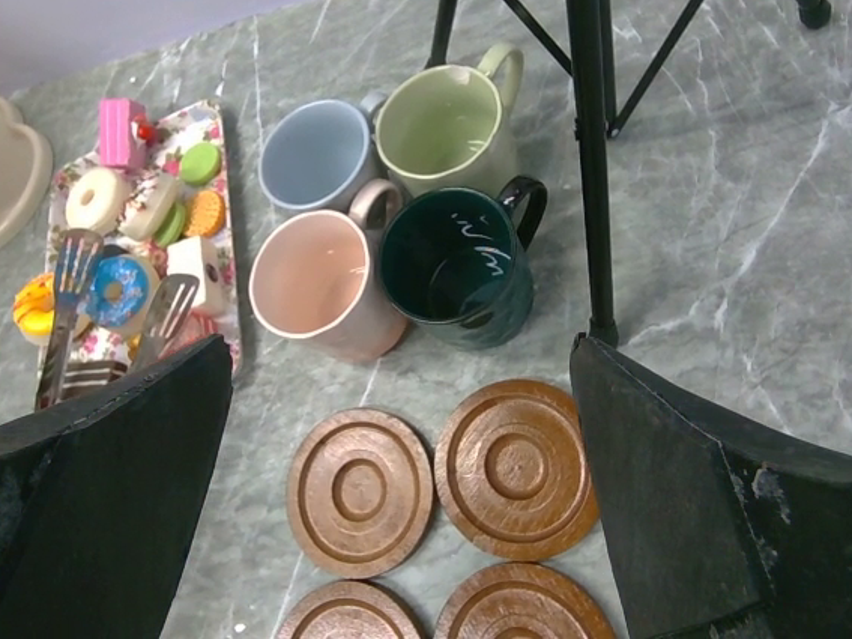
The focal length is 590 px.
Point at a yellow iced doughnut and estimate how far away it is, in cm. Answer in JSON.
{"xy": [35, 301], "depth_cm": 53.0}
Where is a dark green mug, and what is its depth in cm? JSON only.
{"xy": [456, 271], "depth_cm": 42.2}
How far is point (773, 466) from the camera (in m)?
0.068
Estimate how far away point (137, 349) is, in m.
0.486
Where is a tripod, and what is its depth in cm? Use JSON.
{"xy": [598, 121], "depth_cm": 27.6}
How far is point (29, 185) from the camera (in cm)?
63.6
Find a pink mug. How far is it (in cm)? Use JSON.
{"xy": [314, 286], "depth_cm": 43.4}
